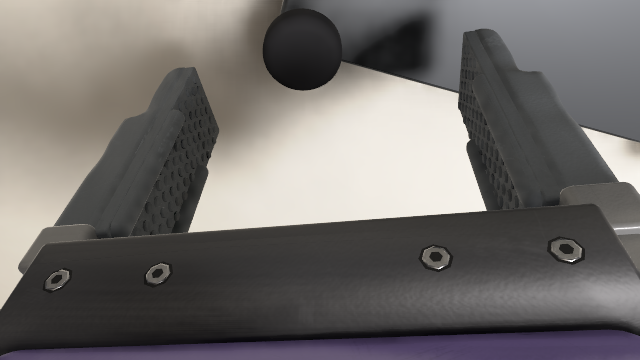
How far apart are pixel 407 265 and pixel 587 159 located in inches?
1.94

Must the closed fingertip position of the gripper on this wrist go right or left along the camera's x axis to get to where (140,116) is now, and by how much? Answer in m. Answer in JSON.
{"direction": "left", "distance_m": 0.056}

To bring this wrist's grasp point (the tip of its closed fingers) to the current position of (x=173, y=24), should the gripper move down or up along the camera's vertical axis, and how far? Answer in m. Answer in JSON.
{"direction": "up", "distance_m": 0.032}

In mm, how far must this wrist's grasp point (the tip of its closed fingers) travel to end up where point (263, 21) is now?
51

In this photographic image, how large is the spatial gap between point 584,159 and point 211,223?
217 millimetres

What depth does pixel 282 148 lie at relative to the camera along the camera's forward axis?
0.223 meters

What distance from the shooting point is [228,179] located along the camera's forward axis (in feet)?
0.779

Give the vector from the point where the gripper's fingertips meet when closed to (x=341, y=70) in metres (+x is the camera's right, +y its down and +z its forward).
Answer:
(0.007, -0.016, 0.043)

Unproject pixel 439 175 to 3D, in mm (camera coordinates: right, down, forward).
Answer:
(67, -3, 236)

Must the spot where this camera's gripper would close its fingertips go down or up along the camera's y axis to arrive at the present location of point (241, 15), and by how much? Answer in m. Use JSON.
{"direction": "up", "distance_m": 0.035}

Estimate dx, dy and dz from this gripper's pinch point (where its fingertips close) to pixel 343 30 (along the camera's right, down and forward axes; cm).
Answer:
(0.6, -2.5, 1.6)

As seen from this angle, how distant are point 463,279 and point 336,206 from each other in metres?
0.195

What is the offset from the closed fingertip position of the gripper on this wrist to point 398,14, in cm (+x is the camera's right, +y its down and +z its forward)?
(2.7, -3.0, 1.2)

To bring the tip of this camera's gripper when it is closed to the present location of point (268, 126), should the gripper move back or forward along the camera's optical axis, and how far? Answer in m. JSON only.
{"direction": "forward", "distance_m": 0.063}

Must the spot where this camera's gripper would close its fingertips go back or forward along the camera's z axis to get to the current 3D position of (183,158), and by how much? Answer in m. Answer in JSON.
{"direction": "back", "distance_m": 0.020}

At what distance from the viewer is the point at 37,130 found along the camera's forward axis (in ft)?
0.702

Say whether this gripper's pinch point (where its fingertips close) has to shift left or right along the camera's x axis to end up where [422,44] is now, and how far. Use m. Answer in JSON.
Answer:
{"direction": "right", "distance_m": 0.038}

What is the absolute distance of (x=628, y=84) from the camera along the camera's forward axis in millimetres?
182

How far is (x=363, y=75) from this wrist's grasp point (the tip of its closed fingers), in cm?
5.0

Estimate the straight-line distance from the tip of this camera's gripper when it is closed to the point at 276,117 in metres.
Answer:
0.065
